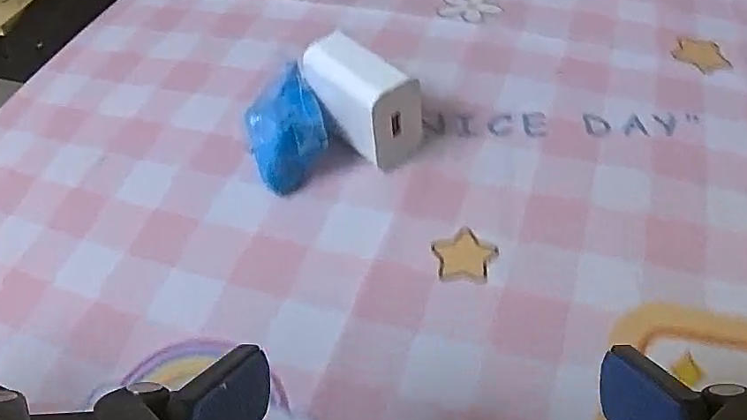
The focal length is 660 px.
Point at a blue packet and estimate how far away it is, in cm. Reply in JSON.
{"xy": [284, 120], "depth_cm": 27.4}
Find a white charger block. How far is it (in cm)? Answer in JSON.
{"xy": [367, 100], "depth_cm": 26.3}
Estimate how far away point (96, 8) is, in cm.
40.8
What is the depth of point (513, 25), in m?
0.371
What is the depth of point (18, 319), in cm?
23.9
